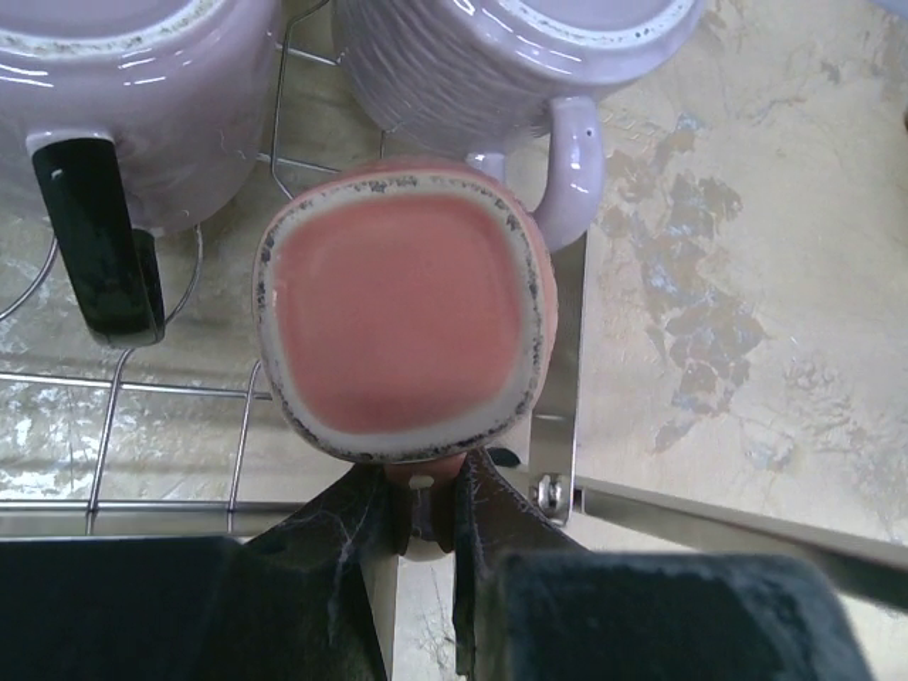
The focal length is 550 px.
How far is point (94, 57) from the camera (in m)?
0.09
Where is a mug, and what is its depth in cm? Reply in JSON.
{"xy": [134, 100], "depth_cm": 9.9}
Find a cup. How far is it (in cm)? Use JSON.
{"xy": [405, 301], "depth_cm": 8.7}
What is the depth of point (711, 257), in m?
0.34
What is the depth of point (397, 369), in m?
0.09
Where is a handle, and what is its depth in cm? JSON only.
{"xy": [108, 258], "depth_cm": 11.1}
